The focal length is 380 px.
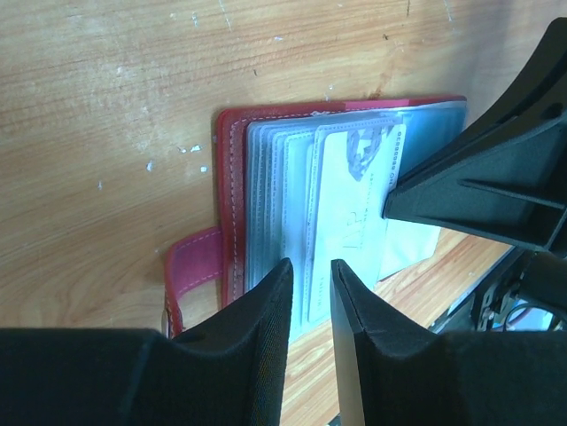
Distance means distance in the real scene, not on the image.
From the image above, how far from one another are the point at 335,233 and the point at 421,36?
104mm

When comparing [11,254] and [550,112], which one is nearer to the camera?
[11,254]

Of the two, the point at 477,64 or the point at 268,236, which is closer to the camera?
the point at 268,236

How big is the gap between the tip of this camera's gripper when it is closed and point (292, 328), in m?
0.039

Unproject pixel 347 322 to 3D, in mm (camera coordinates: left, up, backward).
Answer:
(-14, -24, -83)

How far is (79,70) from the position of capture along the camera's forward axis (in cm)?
9.9

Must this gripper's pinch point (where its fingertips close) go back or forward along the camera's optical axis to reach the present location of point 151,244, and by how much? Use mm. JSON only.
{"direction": "back", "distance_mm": 21}

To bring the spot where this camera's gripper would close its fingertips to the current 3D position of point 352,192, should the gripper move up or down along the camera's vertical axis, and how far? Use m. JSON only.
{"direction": "up", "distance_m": 0.029}

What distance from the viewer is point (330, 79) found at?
0.152 metres

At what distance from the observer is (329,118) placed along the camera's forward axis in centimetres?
15.0

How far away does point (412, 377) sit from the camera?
0.043 metres

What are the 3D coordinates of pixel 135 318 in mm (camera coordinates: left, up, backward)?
(50, -36, -133)

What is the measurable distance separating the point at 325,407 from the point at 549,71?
226mm

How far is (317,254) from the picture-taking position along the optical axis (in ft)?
0.542

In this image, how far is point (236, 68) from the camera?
12.6cm

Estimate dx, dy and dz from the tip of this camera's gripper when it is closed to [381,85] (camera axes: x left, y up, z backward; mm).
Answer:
(-35, 78, -23)

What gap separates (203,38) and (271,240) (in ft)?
0.239

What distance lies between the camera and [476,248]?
0.323 metres

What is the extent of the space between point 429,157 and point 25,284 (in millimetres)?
181

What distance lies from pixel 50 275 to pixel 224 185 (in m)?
0.058

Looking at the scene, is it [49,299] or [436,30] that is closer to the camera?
[49,299]

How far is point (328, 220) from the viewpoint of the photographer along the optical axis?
0.163 metres

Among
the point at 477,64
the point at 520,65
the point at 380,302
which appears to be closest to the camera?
the point at 380,302

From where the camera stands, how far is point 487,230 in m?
0.182

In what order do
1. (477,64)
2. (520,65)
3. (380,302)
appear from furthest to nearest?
(520,65) > (477,64) > (380,302)

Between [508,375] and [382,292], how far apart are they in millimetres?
218

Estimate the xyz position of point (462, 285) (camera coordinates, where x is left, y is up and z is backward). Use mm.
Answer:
(-161, -65, -331)
